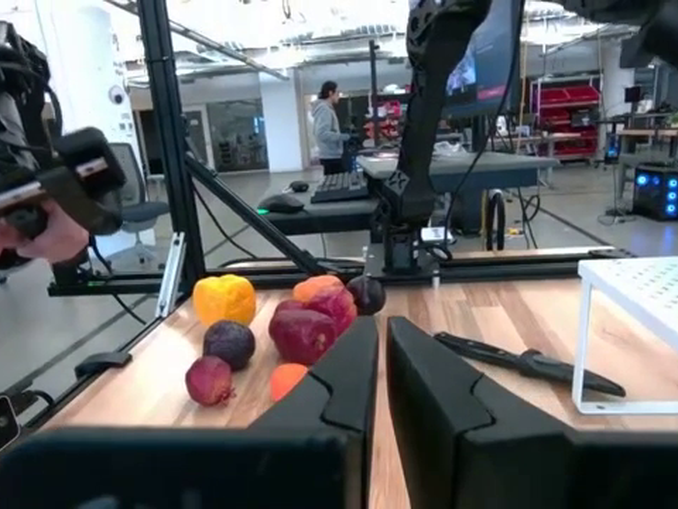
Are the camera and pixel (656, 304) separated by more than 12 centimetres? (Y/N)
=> Y
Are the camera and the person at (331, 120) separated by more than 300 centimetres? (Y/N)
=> Y
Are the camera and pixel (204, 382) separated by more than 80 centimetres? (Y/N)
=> N
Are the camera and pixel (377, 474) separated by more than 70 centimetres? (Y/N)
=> N
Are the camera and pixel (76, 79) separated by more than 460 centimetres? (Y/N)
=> N
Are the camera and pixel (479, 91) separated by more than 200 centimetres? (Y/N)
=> N
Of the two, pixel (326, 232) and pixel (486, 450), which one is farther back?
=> pixel (326, 232)
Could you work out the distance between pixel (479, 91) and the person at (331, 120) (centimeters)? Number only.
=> 346.4
